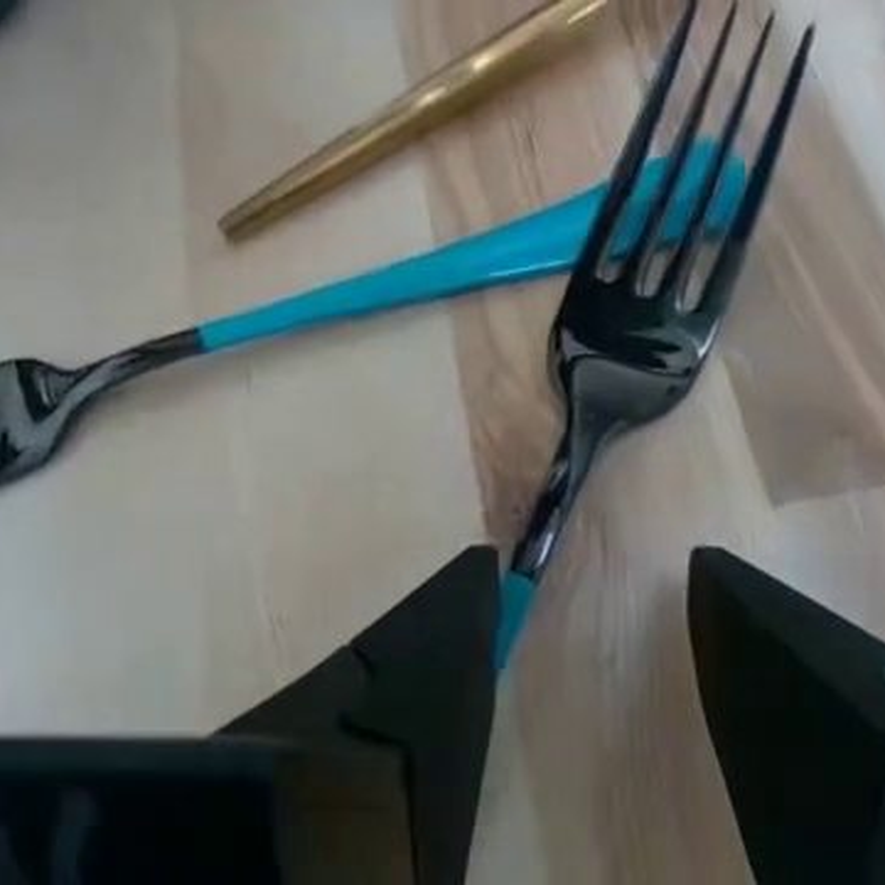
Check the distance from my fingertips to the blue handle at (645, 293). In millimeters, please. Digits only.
49

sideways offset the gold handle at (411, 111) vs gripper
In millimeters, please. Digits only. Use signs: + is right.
-31

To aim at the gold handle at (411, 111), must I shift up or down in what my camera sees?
up

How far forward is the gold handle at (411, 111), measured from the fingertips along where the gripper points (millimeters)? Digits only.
63

